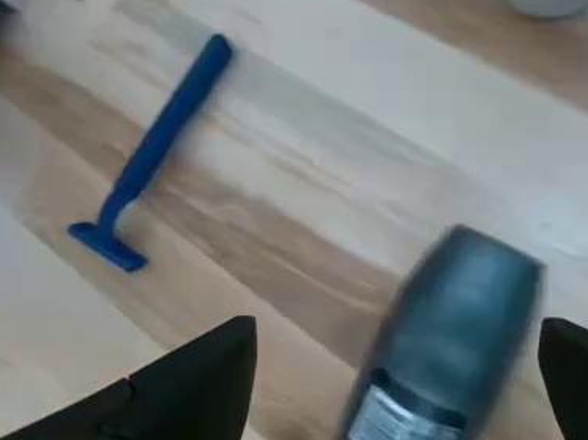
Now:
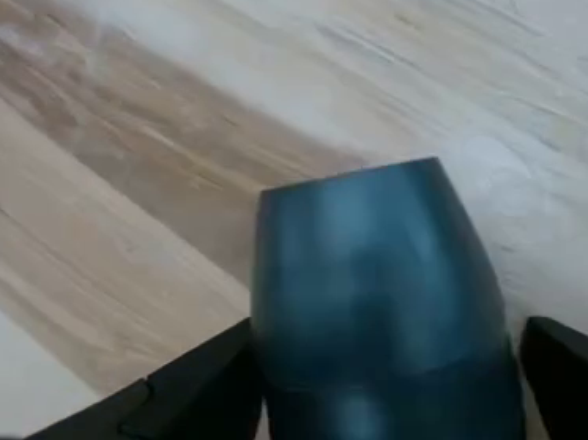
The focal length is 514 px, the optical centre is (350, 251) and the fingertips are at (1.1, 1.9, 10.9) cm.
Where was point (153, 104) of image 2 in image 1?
[283, 245]
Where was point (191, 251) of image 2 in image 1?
[309, 338]
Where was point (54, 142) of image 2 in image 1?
[224, 269]
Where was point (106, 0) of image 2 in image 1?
[254, 182]
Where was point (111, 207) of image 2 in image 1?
[258, 308]
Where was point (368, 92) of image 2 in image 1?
[413, 242]
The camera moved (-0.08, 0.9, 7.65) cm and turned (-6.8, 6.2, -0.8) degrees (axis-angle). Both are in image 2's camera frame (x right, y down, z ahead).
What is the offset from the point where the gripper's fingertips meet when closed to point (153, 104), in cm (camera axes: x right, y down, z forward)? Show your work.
In image 1: (283, 245)
Lens distortion: small
With the camera's turn undone = (283, 245) rotated by (6.8, -6.2, 0.8) degrees = (225, 181)
Disparity in y = 181 − 104 = 77 px
Pixels from centre = 181 − 251 = -70 px
Depth = (focal length × move down − pixels from centre × move ahead) / disparity = (514 × 0.9 − (-70) × 7.65) / 77 = (462.6 − (-535.5)) / 77 = 998.1 / 77 = 13.0 cm
Right of the camera = (x − centre x) × depth / focal length = (153 − 350) × 13.0 / 514 = -5.0 cm
Down from the camera = (y − centre y) × depth / focal length = (104 − 251) × 13.0 / 514 = -3.7 cm
From the fingertips = (right, down, depth) − fingertips = (-5.0, -3.7, 13.0) − (1.1, 1.9, 10.9) = (-6.1, -5.6, 2.1) cm
Is that point where the fingertips would close? no
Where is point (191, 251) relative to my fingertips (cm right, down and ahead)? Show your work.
In image 1: (309, 338)
Lens distortion: small
With the camera's turn undone = (309, 338) rotated by (6.8, -6.2, 0.8) degrees = (252, 276)
Disparity in x = 252 − 191 = 61 px
Pixels from centre = 252 − 350 = -98 px
Depth = (focal length × move right − pixels from centre × move ahead) / disparity = (514 × (-0.08) − (-98) × 7.65) / 61 = (-41.12 − (-749.7)) / 61 = 708.58 / 61 = 11.6 cm
Right of the camera = (x − centre x) × depth / focal length = (191 − 350) × 11.6 / 514 = -3.6 cm
Down from the camera = (y − centre y) × depth / focal length = (251 − 251) × 11.6 / 514 = 0.0 cm
From the fingertips = (right, down, depth) − fingertips = (-3.6, 0.0, 11.6) − (1.1, 1.9, 10.9) = (-4.7, -1.9, 0.7) cm
Is that point where the fingertips would close? maybe
